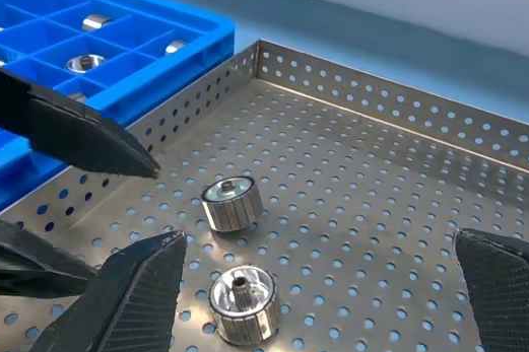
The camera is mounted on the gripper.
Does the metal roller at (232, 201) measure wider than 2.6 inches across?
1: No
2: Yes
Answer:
1
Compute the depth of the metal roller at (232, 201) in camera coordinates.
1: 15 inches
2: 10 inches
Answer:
2
